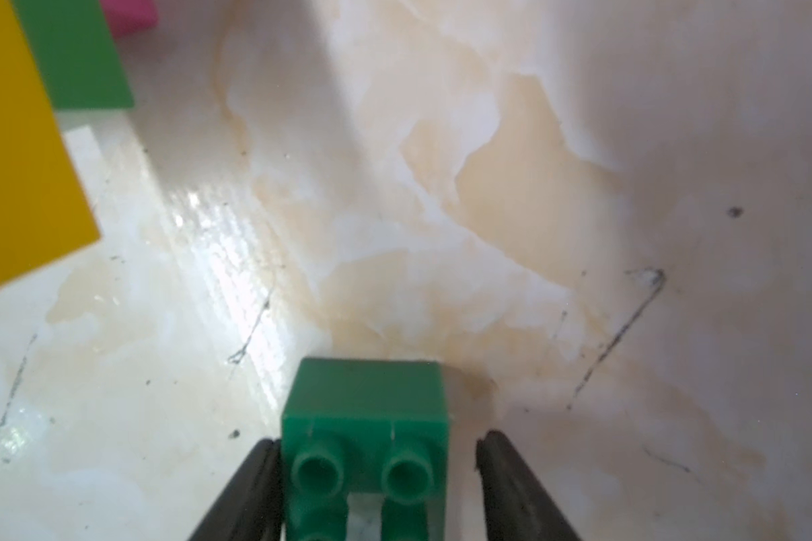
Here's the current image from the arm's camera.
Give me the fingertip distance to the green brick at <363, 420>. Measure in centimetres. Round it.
2 centimetres
